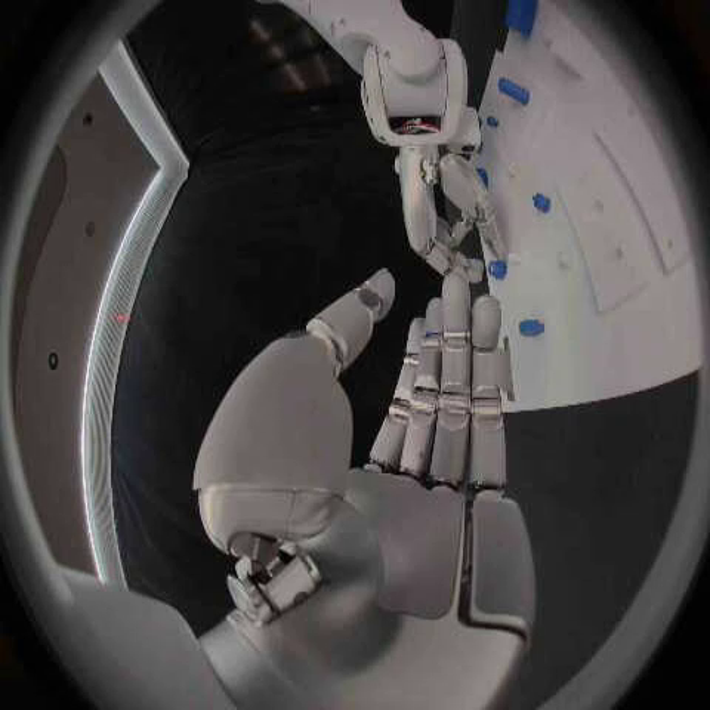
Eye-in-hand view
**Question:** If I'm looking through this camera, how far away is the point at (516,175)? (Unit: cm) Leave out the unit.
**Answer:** 16.8

